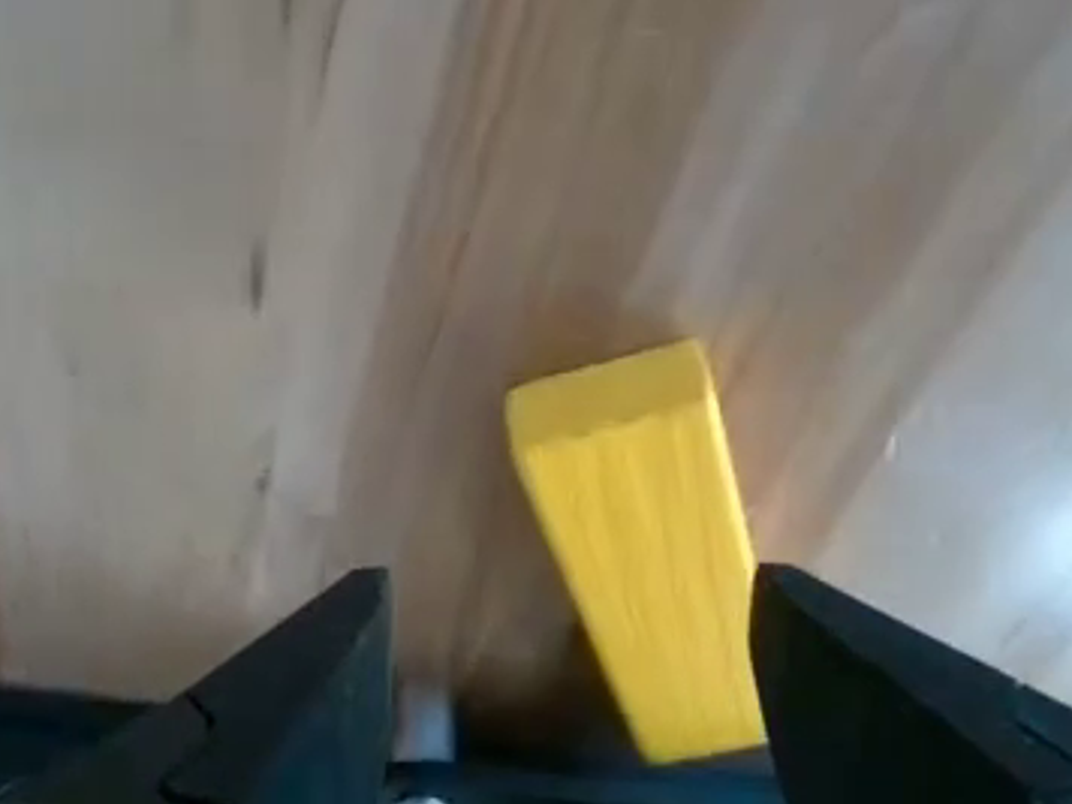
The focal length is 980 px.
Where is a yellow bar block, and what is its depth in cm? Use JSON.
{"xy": [645, 546], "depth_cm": 15.3}
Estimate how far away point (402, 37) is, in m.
0.116
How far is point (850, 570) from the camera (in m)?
0.185
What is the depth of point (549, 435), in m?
0.139
